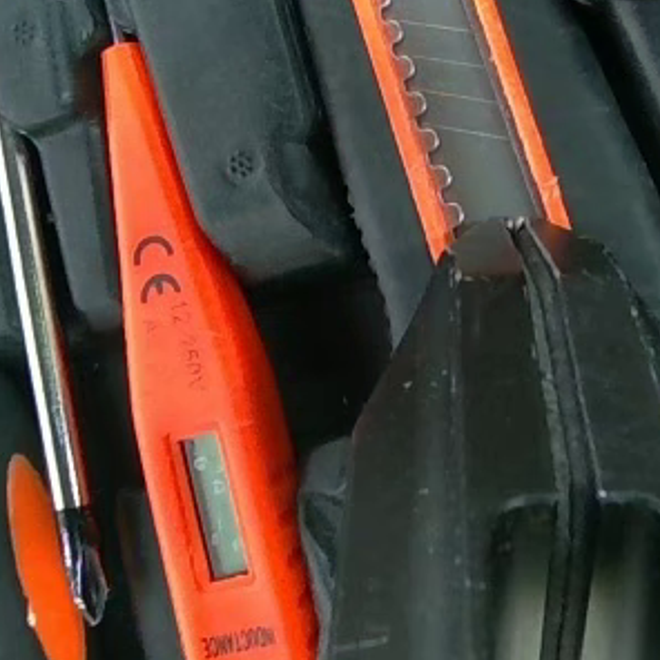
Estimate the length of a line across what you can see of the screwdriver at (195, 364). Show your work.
Actual size ≈ 1.5 cm
Opposite edges: (129, 377), (263, 352)
Size in the image = √((263 − 129)² + (377 − 352)²) = 136 px
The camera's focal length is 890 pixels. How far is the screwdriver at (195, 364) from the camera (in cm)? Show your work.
Depth = focal length × actual size ÷ size in the image = 890 × 1.5 ÷ 136 = 9.8 cm
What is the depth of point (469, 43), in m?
0.098
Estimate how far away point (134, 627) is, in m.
0.107
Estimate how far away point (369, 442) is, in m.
0.067
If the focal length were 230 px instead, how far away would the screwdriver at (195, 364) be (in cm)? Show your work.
Depth = focal length × actual size ÷ size in the image = 230 × 1.5 ÷ 136 = 2.5 cm
